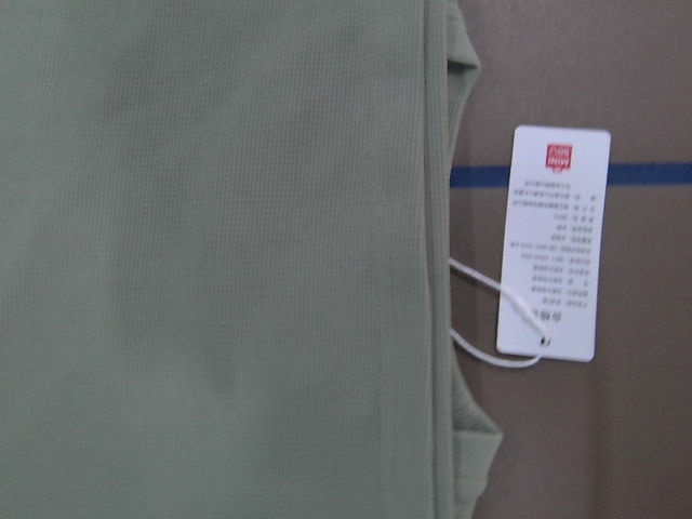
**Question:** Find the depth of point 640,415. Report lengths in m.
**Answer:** I'd say 0.208 m.

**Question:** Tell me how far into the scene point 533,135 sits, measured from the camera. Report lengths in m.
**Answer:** It's about 0.218 m away.

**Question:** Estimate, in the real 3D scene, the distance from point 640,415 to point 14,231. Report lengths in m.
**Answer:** Just about 0.286 m.

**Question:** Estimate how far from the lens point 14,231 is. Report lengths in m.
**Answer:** The camera is 0.229 m from point 14,231.

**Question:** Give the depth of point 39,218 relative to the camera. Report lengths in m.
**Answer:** That's 0.228 m.

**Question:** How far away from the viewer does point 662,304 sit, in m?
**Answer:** Roughly 0.210 m from the viewpoint.

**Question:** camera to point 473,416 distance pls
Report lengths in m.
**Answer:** Depth: 0.210 m.

